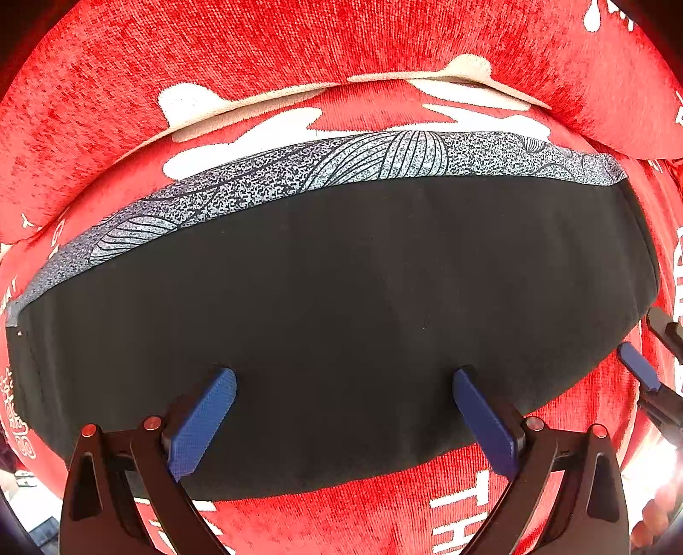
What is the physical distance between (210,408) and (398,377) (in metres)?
0.068

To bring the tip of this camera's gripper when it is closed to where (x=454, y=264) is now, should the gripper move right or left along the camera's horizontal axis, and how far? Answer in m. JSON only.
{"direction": "right", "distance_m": 0.045}

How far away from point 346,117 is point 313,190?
0.037m

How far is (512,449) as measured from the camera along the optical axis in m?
0.050

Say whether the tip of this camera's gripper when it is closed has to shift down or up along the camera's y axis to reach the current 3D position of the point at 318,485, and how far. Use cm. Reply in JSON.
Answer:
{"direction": "down", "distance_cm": 3.8}

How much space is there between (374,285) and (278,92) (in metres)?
0.092

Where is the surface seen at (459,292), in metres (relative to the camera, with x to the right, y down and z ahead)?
(0.046, 0.000, 0.097)

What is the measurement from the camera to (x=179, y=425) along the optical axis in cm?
6.2

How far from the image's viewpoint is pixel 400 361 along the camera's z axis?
0.093m

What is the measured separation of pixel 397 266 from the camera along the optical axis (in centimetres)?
10.0

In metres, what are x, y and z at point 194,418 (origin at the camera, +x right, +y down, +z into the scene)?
(-0.047, 0.040, 0.068)

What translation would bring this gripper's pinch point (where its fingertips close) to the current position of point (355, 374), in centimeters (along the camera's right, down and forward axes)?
(0.5, -0.6, -3.8)

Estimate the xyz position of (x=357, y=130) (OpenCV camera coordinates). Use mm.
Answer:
(7, -69, 96)

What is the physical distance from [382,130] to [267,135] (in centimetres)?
4.9

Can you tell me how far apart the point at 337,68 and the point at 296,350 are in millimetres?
114

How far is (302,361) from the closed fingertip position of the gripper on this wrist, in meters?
0.040

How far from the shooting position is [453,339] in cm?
9.4

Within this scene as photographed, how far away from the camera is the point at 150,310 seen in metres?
0.099

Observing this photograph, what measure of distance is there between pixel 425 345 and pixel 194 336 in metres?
0.092

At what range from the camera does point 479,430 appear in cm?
6.9

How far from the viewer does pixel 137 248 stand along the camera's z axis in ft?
0.344

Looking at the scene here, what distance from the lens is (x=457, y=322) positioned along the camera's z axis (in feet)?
0.312
